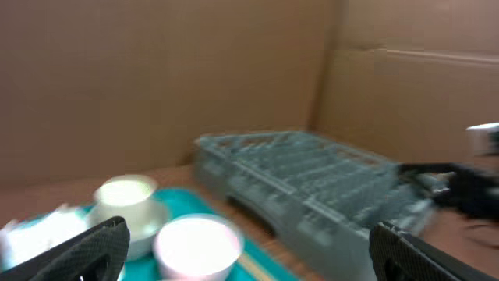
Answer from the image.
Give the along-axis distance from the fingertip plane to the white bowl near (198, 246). 8.4 inches ahead.
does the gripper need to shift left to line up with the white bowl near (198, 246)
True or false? True
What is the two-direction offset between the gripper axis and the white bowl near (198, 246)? It's 3.2 inches left and 9.9 inches down.
